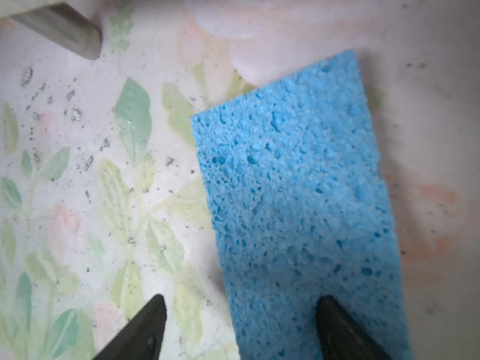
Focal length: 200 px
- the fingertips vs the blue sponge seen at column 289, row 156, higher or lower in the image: lower
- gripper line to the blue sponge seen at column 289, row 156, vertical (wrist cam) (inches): up: 2.3
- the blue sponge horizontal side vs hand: right
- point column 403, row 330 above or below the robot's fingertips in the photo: below
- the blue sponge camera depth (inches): 3.5
